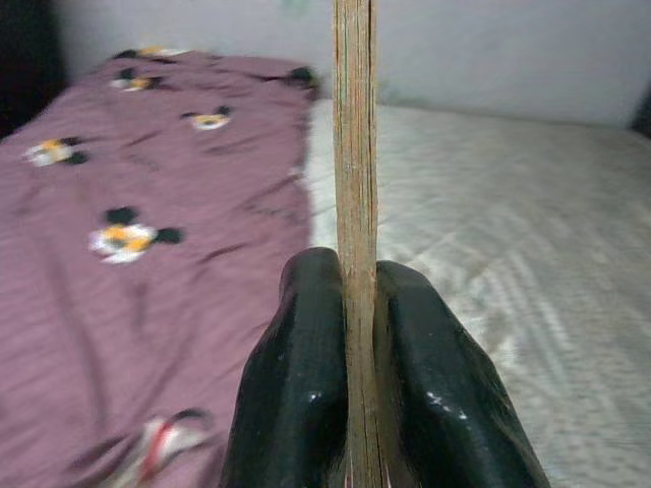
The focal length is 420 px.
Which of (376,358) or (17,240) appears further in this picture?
(17,240)

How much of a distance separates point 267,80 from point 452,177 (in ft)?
1.933

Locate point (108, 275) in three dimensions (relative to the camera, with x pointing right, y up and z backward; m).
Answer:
(-0.298, -0.043, -0.556)

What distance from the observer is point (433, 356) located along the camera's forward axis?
0.207 feet

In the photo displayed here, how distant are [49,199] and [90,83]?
0.523 metres

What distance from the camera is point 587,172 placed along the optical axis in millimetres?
1077

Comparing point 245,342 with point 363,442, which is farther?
point 245,342

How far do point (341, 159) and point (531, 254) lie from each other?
73.9 cm

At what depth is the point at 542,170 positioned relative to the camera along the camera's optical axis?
1.049 m

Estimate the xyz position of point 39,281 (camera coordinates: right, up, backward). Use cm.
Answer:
(-37.9, -4.9, -53.9)

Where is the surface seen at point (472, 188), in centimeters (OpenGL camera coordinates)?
(31.6, 12.1, -92.1)

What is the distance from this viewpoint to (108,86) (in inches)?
41.63

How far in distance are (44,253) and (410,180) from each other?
0.688m

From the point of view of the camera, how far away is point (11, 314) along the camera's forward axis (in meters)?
0.495

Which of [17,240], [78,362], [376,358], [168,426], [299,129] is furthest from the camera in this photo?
[299,129]

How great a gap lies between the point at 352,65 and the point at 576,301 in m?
0.688

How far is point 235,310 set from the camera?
20.51 inches

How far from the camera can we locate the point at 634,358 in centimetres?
56.9

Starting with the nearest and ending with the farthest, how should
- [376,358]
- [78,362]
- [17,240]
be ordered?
[376,358]
[78,362]
[17,240]

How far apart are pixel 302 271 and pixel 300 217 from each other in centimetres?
64.5

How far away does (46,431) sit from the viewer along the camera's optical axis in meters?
0.391

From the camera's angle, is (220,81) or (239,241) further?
(220,81)

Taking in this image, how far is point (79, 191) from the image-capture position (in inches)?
27.96
